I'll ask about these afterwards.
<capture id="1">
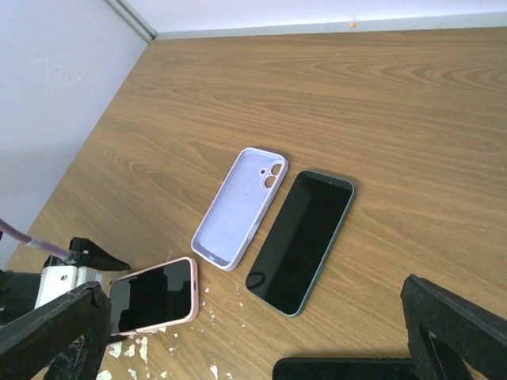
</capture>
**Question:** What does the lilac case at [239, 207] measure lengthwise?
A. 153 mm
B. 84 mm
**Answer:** A. 153 mm

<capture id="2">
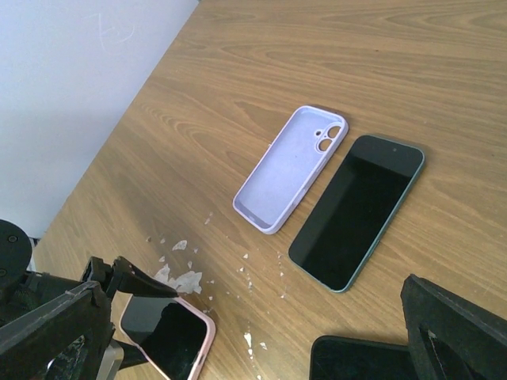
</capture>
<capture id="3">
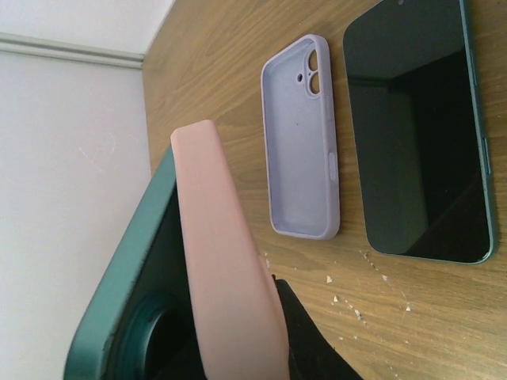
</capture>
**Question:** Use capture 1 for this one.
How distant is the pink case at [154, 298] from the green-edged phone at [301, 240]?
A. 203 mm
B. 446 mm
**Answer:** A. 203 mm

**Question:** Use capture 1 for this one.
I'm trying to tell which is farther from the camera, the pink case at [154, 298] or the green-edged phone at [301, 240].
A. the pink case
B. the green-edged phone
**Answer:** A. the pink case

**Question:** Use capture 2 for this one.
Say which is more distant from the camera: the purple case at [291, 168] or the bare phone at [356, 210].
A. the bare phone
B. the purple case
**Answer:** B. the purple case

